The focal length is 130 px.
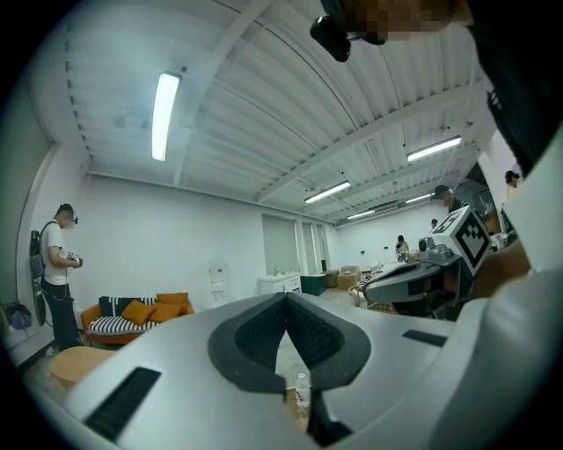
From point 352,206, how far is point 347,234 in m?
1.53

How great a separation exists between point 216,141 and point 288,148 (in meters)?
1.08

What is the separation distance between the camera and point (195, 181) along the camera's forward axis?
7.664ft

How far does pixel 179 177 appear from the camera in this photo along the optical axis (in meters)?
1.88

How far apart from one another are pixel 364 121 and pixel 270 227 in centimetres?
317.3

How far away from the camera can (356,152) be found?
2096mm

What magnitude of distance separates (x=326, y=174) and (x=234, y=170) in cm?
194.3

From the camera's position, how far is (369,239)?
17.375ft

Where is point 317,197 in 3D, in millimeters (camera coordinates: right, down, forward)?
(754, -688, 3058)

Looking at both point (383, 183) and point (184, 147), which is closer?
point (184, 147)

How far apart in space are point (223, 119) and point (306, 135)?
1.16 m

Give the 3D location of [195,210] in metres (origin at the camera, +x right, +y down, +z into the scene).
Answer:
(-1.824, -0.325, 2.413)

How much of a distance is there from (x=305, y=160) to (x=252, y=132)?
3.572 ft

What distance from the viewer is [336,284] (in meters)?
4.12

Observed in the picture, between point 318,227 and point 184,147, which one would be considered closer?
point 184,147

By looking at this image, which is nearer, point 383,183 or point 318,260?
point 383,183

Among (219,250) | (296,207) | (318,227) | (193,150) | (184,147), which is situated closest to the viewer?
(184,147)

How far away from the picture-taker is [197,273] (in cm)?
216.5

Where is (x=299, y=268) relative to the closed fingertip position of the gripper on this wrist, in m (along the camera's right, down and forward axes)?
(0.462, 1.334, 4.133)

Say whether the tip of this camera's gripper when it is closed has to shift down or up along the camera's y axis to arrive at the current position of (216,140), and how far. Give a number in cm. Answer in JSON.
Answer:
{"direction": "up", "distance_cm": 128.5}

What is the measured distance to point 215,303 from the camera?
6.411 feet

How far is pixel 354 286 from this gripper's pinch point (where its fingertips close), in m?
2.10

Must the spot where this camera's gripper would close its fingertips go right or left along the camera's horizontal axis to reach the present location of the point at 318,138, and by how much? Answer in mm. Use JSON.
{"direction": "right", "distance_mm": 492}

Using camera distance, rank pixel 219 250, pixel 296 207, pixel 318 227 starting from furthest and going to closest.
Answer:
pixel 318 227 → pixel 296 207 → pixel 219 250

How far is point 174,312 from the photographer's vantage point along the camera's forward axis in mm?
1408

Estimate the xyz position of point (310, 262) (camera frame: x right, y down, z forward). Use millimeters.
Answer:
(930, 1303, 4670)

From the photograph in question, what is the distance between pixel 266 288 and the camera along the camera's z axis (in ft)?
9.17
